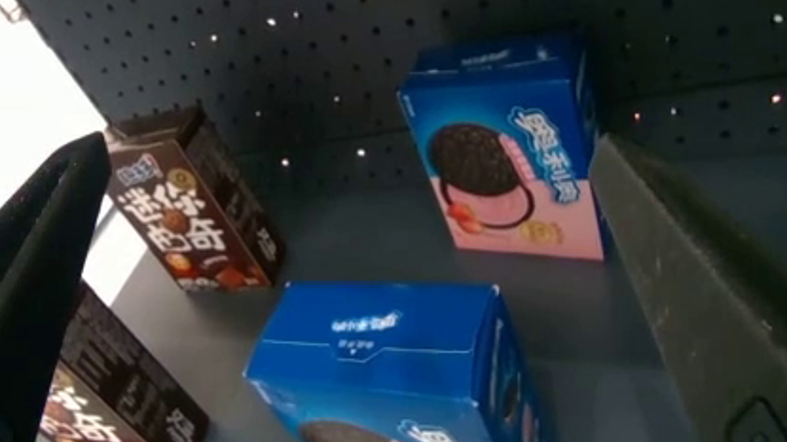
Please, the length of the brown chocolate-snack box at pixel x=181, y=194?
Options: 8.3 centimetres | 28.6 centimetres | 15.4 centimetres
15.4 centimetres
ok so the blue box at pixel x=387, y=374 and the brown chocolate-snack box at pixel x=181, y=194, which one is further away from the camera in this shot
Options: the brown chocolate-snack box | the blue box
the brown chocolate-snack box
